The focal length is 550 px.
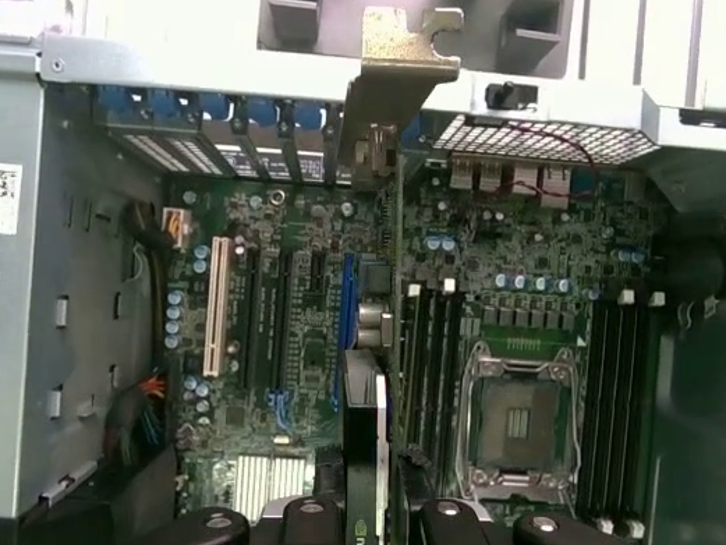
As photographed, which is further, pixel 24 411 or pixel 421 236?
pixel 421 236

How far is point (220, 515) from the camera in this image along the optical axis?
9.8 centimetres

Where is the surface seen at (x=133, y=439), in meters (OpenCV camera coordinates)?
(-0.120, 0.088, 0.279)

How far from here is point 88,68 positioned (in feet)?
0.65

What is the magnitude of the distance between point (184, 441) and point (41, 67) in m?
0.23

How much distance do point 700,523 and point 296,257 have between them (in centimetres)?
28.3

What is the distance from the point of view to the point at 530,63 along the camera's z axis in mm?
373

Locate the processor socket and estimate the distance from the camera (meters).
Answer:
[519, 421], 0.355 meters

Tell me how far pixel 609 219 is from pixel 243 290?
242 millimetres

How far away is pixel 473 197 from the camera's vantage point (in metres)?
0.36

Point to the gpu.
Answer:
(368, 428)

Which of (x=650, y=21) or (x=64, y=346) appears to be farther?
(x=650, y=21)

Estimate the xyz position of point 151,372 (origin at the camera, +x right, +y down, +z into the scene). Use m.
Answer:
(-0.124, 0.059, 0.315)

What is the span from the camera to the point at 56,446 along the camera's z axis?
8.90 inches

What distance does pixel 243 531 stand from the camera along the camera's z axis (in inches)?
3.69

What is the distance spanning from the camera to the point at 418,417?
351mm

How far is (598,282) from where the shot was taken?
1.188 ft

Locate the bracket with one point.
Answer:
(388, 71)

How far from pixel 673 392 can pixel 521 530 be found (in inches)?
12.02

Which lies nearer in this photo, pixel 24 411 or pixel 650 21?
pixel 24 411
